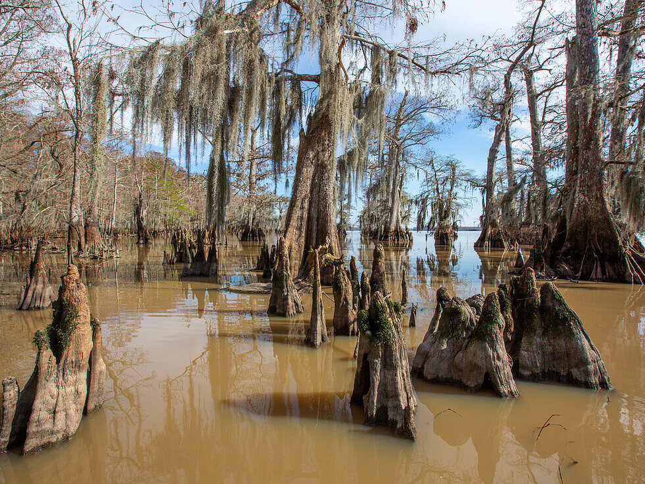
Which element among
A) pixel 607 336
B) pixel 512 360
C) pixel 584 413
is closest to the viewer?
pixel 584 413

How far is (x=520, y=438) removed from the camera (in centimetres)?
249

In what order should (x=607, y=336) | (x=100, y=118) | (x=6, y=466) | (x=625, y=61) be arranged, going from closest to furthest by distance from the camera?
1. (x=6, y=466)
2. (x=607, y=336)
3. (x=100, y=118)
4. (x=625, y=61)

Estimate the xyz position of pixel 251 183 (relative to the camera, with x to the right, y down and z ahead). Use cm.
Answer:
(-313, -259, 1584)

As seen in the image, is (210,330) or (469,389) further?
(210,330)

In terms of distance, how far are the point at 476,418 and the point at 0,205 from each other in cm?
1979

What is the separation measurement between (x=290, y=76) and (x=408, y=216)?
27.8 metres

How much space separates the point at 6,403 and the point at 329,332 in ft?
11.7

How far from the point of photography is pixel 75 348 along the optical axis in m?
2.72

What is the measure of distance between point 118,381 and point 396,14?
32.4ft

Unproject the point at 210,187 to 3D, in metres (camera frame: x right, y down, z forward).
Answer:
(-2.62, -1.29, 8.39)

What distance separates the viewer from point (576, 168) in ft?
32.9

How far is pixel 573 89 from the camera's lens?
9734 millimetres

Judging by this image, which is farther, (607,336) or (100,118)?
(100,118)

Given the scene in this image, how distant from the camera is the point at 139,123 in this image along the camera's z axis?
7.06m

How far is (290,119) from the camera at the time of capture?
957cm

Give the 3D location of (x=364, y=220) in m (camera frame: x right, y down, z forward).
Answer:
(5.33, -2.65, 44.32)

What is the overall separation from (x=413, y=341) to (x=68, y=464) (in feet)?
12.2

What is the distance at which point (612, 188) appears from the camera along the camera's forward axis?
377 inches

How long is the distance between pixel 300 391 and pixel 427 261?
1257cm

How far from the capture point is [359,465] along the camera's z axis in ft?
7.45

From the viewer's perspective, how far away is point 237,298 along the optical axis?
757 cm
